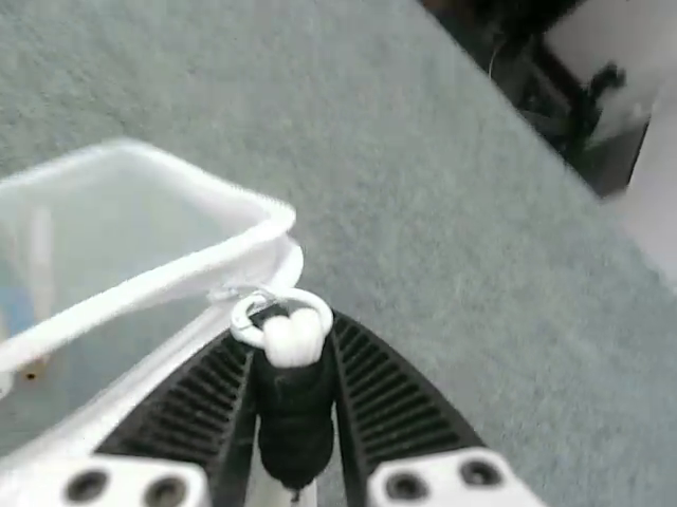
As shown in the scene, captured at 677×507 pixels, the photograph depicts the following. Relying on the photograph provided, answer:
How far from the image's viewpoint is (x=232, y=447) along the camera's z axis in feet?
0.273

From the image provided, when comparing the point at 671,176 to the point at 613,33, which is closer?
the point at 671,176

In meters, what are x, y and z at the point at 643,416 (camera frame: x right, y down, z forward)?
(0.287, 0.156, 0.443)

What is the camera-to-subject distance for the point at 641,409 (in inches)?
17.51

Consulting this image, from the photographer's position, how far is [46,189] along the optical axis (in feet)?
0.946

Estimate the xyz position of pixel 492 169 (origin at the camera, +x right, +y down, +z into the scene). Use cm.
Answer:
(14.9, -7.3, 44.9)

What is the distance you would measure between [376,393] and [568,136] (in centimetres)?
160.4

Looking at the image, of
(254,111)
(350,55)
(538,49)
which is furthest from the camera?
(538,49)

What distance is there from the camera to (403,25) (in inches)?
17.79

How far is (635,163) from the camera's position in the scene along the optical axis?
1.130 m

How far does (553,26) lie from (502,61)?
0.615ft

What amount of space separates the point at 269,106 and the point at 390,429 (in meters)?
0.321

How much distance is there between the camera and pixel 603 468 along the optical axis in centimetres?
40.7

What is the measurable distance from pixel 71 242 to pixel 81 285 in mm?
27

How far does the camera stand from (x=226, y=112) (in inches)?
13.87

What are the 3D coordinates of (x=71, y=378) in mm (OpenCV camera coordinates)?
(-146, 73, 269)

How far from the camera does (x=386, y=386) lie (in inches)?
3.77

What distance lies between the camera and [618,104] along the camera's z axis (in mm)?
1422

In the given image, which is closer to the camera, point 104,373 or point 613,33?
point 104,373

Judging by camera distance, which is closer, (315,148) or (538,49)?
(315,148)

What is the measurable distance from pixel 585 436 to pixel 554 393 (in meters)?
0.046

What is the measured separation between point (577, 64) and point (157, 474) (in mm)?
1810

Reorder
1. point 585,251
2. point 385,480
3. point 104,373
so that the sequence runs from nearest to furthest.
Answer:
point 385,480 < point 104,373 < point 585,251
